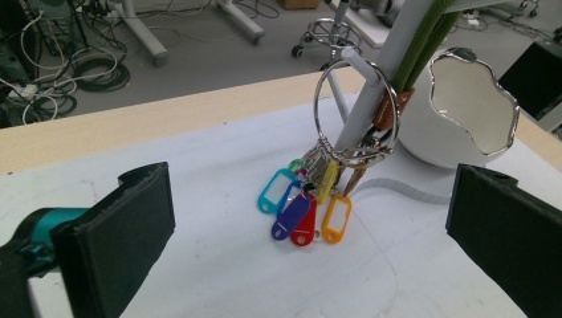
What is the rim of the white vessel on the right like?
It has an uneven, wavy outline with a shiny silvery edge.

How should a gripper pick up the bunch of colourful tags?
Grasp the metal ring and lift gently.

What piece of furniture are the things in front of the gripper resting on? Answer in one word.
Table

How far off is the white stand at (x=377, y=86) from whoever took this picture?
20.1 cm

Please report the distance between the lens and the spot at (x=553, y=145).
46.5 cm

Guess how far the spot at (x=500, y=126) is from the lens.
31.9 cm

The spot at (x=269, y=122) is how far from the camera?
35.1 cm

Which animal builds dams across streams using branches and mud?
The beaver

